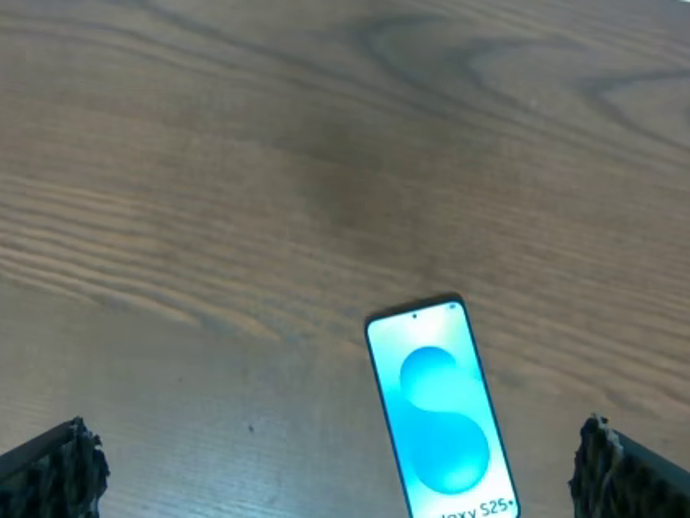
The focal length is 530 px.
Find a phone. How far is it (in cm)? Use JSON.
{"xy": [445, 434], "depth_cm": 36.5}
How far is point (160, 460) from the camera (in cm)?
36.2
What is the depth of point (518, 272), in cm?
39.8
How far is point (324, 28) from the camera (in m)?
0.427
